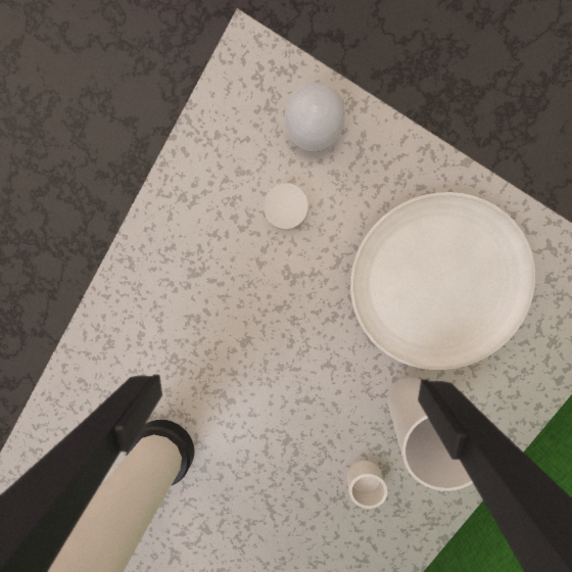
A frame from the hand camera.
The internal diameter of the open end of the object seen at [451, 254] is 21 cm.
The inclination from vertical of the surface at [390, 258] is 90°.
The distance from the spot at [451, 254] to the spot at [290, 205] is 20 cm.
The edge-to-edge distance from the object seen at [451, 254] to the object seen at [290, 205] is 7 cm.
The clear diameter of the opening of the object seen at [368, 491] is 4 cm.
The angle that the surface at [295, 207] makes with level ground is 0°.
